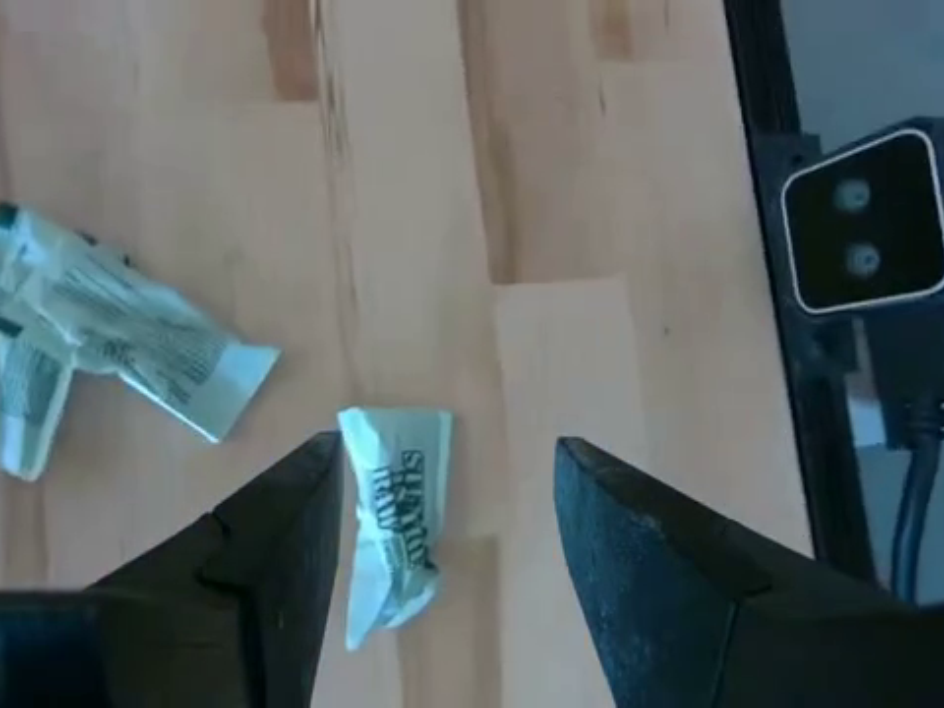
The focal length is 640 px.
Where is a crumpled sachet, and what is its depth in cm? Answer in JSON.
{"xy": [394, 520], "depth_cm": 16.3}
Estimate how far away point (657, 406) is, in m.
0.19
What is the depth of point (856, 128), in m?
0.21
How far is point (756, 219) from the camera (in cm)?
20.7
